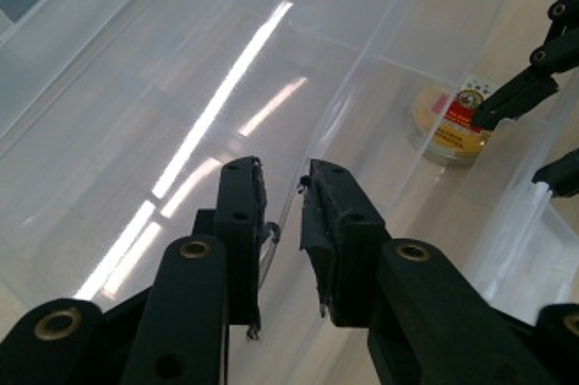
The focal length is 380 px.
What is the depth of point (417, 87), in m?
0.32
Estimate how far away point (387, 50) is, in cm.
32.9
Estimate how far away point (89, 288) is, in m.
0.26
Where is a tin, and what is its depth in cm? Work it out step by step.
Position in the image: (456, 124)
Edge pixels: (444, 165), (456, 90)
Apparent size = √((456 − 444)² + (165 − 90)²) = 76 px
Real size ≈ 6.1 cm
Distance = focal length × real size / apparent size = 380 × 6.1 / 76 = 30.5 cm
